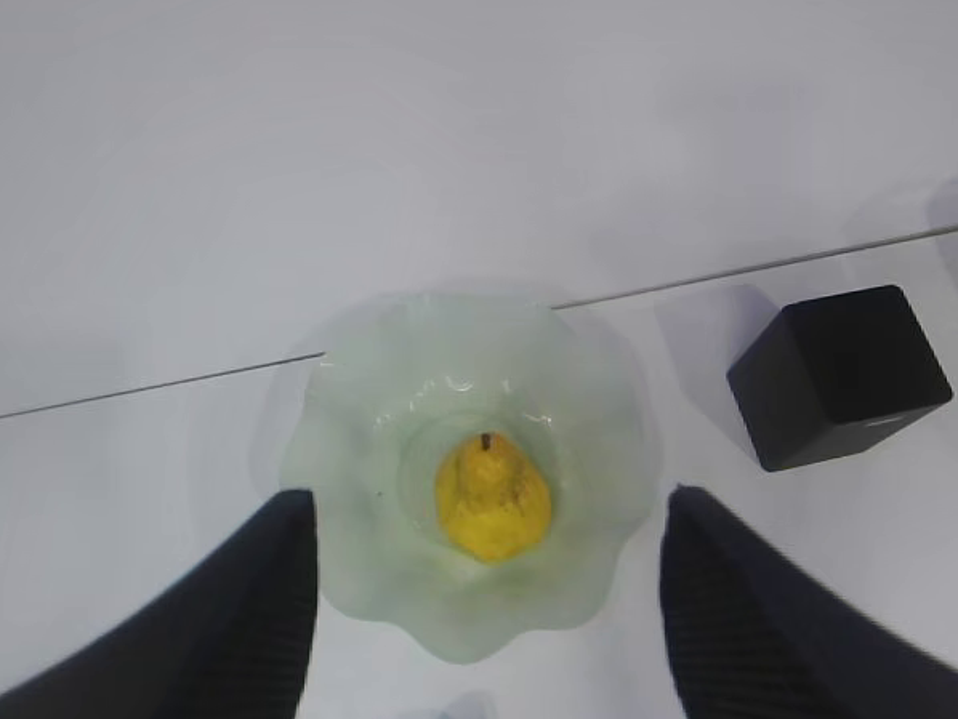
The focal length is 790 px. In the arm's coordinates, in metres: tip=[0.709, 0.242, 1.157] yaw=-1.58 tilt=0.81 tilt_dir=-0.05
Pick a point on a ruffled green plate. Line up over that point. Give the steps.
Ruffled green plate: at (362, 588)
Spot straight below the gripper: (450, 663)
Offset right in the image ≈ -0.050 m
Offset up in the image ≈ 0.039 m
Image right, in the arm's axes = (cos(yaw), sin(yaw)) = (cos(-1.58), sin(-1.58)) = (-0.009, -1.000)
Image up, in the arm's axes = (-sin(yaw), cos(yaw)) = (1.000, -0.009)
Move = offset right × image right + offset up × image up = -0.050 × (-0.009, -1.000) + 0.039 × (1.000, -0.009) = (0.039, 0.050) m
Goal = tip + move = (0.709, 0.242) + (0.039, 0.050) = (0.748, 0.292) m
Distance to move = √(0.039² + 0.050²) = 0.063 m
Lined up before the move (within 0.02 m)? 0.063 ≥ 0.02, so no
